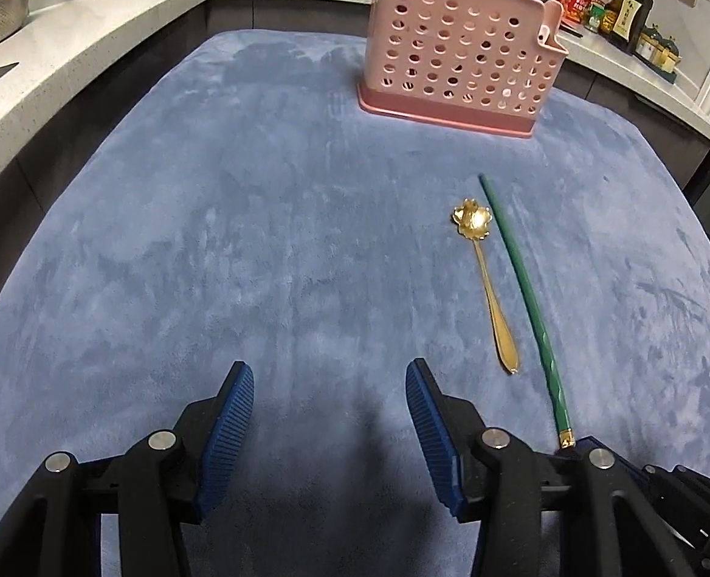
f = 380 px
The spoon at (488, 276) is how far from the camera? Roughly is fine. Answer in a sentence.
The distance between the lens and the spoon at (488, 276) is 23 centimeters.

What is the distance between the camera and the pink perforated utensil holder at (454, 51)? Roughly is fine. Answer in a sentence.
The pink perforated utensil holder at (454, 51) has a depth from the camera of 26 centimeters.

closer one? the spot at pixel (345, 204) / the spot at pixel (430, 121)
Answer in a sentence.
Of the spot at pixel (345, 204) and the spot at pixel (430, 121), the camera is closer to the spot at pixel (345, 204).

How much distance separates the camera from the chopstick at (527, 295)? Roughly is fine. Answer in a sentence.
From the lens, the chopstick at (527, 295) is about 22 centimeters away.

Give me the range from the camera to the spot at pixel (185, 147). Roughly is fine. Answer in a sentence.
The spot at pixel (185, 147) sits 26 centimeters from the camera.

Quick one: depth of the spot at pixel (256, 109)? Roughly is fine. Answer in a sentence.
From the lens, the spot at pixel (256, 109) is about 30 centimeters away.

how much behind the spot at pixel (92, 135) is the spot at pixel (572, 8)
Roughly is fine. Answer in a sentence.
The spot at pixel (572, 8) is farther from the camera than the spot at pixel (92, 135) by 41 centimeters.

